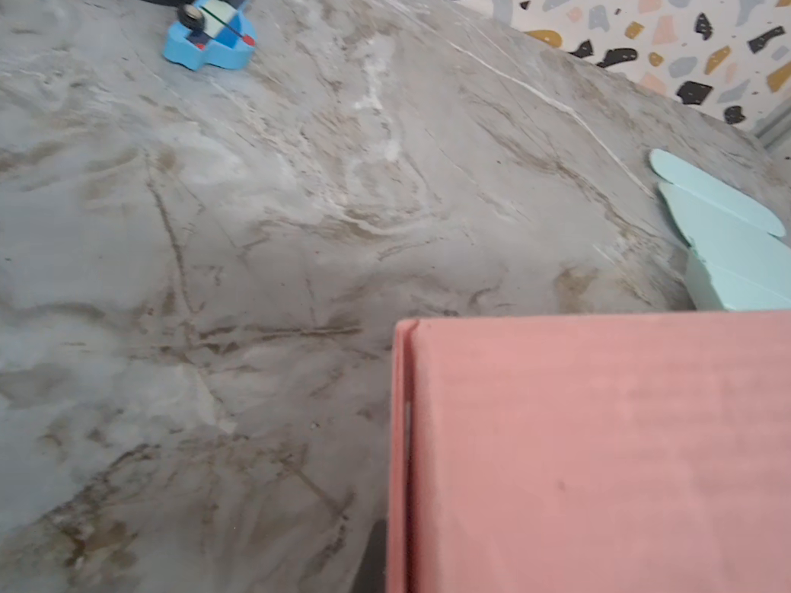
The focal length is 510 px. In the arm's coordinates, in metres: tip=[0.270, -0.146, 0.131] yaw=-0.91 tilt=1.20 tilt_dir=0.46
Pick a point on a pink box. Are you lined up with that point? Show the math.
Pink box: at (772, 499)
Where the gripper would land, going straight down: (406, 556)
Error right in the image ≈ 0.015 m
Error up in the image ≈ -0.004 m
Image right, in the arm's axes = (cos(yaw), sin(yaw)) = (cos(-0.91), sin(-0.91)) = (0.614, -0.790)
Image up, in the arm's axes = (-sin(yaw), cos(yaw)) = (0.790, 0.614)
Move = error right · image right + error up · image up = 0.015 · (0.614, -0.790) + (-0.004) · (0.790, 0.614) = (0.006, -0.014) m
Target = tip + move = (0.270, -0.146) + (0.006, -0.014) = (0.276, -0.160) m
Distance to move = √(0.006² + (-0.014)²) = 0.015 m
Lined up (within 0.02 m)? 0.015 < 0.02, so yes
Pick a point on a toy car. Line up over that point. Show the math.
Toy car: at (208, 36)
Where the gripper would land, going straight down: (406, 556)
Error right in the image ≈ -0.078 m
Error up in the image ≈ 0.267 m
Image right, in the arm's axes = (cos(yaw), sin(yaw)) = (cos(-0.91), sin(-0.91)) = (0.614, -0.790)
Image up, in the arm's axes = (-sin(yaw), cos(yaw)) = (0.790, 0.614)
Move = error right · image right + error up · image up = -0.078 · (0.614, -0.790) + 0.267 · (0.790, 0.614) = (0.163, 0.226) m
Target = tip + move = (0.270, -0.146) + (0.163, 0.226) = (0.433, 0.080) m
Distance to move = √(0.163² + 0.226²) = 0.279 m
Lined up before the move (within 0.02 m)? 0.279 ≥ 0.02, so no
